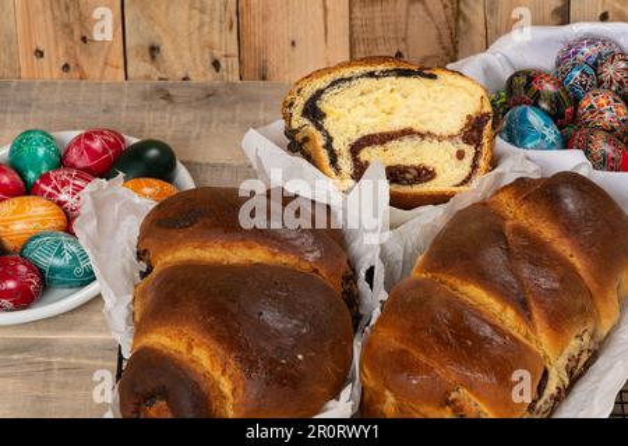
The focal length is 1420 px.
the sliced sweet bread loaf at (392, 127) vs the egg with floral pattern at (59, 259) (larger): The sliced sweet bread loaf.
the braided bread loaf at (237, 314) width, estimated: 137 mm.
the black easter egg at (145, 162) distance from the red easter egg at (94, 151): 52 mm.
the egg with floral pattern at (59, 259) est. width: 40 mm.
